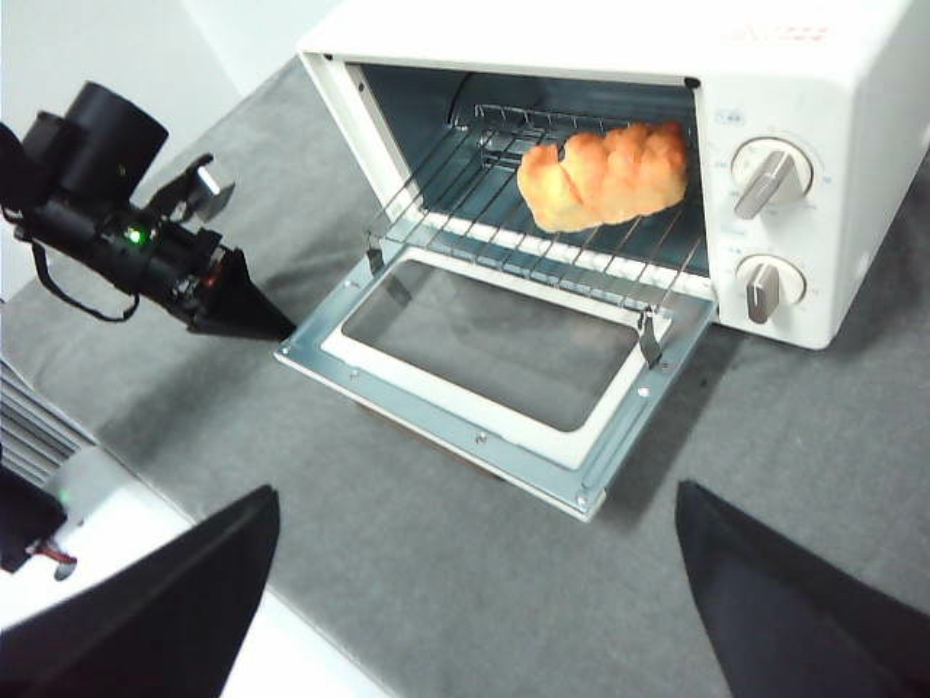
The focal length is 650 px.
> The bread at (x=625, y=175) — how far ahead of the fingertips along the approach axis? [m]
0.306
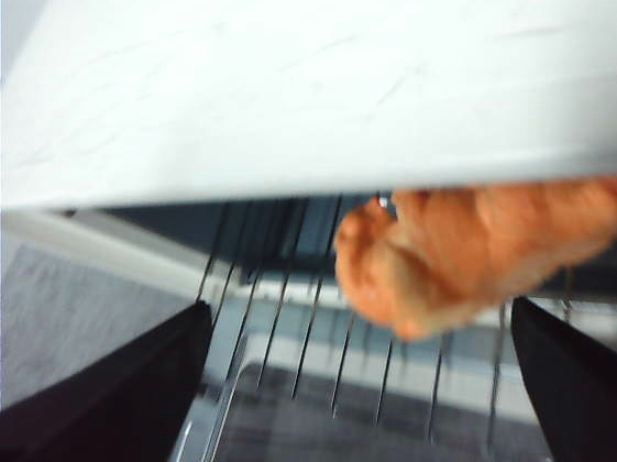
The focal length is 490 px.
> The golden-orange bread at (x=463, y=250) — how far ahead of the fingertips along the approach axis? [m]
0.041
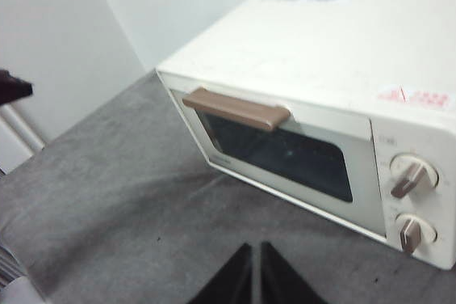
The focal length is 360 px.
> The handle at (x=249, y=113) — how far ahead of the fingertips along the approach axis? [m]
0.234
